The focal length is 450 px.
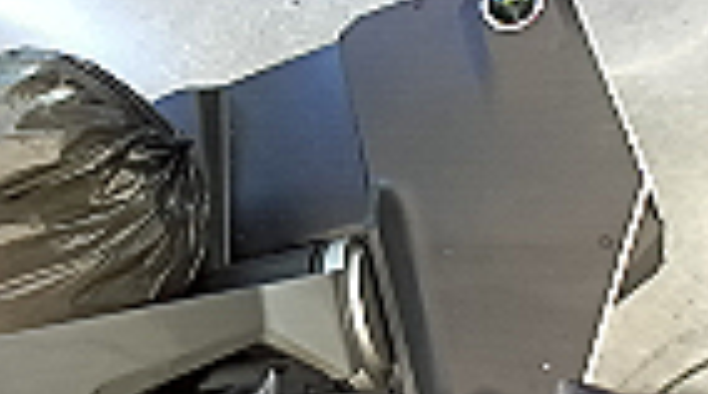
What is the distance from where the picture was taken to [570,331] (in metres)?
0.354

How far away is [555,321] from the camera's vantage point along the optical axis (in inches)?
14.09

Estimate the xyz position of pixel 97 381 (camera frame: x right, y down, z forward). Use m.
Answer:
(-0.108, 0.078, 0.193)

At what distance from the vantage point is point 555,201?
0.375 metres

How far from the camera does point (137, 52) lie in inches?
36.86

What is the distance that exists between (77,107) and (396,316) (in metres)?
0.290

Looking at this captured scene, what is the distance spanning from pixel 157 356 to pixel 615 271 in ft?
1.071

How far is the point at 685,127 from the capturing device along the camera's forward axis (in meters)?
0.585

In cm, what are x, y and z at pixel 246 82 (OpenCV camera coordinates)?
(-13.6, -14.7, 57.2)

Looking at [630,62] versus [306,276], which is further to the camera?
[630,62]

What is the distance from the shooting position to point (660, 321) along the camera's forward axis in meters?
0.611

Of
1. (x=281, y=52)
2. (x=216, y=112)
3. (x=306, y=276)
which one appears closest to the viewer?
(x=306, y=276)

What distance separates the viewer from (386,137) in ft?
1.427

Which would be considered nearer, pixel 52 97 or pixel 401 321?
pixel 52 97

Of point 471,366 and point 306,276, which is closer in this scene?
point 306,276

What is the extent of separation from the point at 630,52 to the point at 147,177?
66.1 centimetres

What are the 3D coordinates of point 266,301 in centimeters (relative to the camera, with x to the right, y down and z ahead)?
(-5.4, 6.5, 28.3)

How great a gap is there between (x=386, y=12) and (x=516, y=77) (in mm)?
153

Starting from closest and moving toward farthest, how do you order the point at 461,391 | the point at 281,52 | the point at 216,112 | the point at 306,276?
1. the point at 306,276
2. the point at 461,391
3. the point at 216,112
4. the point at 281,52

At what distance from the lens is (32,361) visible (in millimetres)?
177

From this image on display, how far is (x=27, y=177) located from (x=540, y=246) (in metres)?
0.374

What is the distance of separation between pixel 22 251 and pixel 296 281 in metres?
0.167

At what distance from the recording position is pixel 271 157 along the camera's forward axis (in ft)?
1.715
